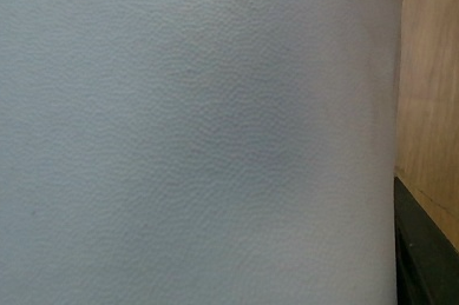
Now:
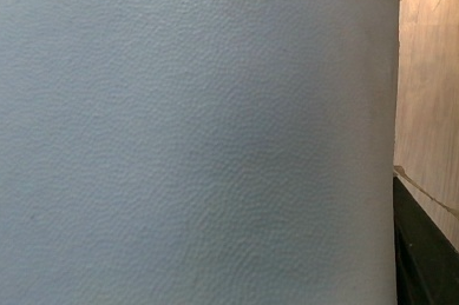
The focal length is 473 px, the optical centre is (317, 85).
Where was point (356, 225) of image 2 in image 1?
moved
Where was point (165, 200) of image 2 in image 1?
moved
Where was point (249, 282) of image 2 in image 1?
moved
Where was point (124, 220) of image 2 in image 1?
moved
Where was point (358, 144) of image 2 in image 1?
moved
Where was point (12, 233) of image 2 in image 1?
moved
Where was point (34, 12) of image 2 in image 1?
moved
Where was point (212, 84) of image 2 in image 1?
moved
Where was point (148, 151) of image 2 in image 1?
moved
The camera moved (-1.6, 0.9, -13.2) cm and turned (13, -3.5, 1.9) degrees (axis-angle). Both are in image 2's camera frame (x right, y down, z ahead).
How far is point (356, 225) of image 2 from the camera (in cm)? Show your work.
Same point in image 1: it moved, so can't triangulate
Estimated depth ≈ 6.7 cm
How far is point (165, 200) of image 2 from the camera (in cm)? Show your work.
Same point in image 1: it moved, so can't triangulate
Estimated depth ≈ 6.1 cm
